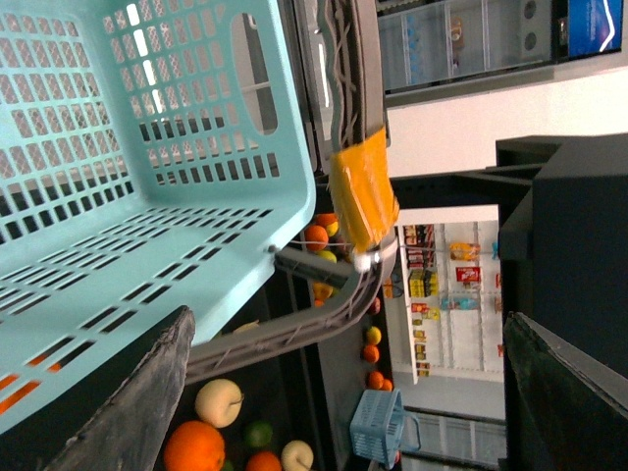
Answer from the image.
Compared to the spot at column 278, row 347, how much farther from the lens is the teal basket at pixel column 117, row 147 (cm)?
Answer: My estimate is 21.2 cm.
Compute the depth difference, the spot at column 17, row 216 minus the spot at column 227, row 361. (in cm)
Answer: Something like 12.4 cm.
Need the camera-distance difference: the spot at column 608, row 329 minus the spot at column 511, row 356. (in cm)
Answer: Roughly 26.9 cm farther from the camera.
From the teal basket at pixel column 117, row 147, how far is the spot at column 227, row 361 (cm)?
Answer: Looks like 31.1 cm.
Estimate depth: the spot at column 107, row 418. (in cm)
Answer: 6.5 cm from the camera.
